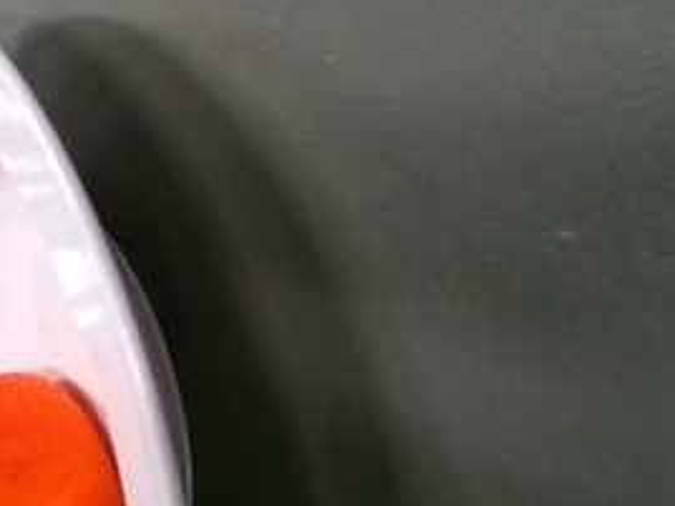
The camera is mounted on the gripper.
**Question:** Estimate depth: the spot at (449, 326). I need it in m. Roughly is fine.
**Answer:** 0.15 metres

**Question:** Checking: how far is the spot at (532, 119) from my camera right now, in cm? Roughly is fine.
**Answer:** 13 centimetres

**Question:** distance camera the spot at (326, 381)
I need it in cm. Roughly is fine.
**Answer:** 18 centimetres

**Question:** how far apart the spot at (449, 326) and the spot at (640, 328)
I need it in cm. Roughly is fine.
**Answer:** 3 centimetres

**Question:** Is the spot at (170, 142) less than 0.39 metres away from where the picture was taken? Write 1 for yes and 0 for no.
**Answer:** 1

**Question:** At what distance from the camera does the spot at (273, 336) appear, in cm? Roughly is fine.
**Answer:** 18 centimetres

